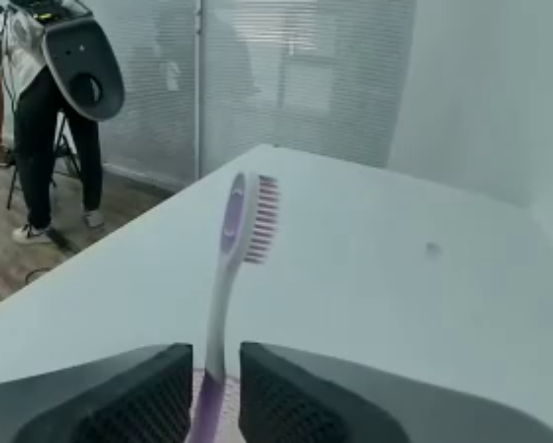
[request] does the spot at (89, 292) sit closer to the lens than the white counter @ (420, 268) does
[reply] yes
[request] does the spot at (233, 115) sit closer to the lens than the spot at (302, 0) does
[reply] no
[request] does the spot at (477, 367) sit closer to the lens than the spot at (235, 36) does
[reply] yes
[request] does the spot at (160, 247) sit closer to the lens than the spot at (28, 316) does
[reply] no
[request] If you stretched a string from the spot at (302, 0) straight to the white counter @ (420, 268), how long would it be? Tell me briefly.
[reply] Taking depth into account, the spot at (302, 0) and the white counter @ (420, 268) are 140.8cm apart.
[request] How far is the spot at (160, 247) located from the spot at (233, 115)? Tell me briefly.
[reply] distance from the spot at (160, 247) to the spot at (233, 115) is roughly 146.9cm
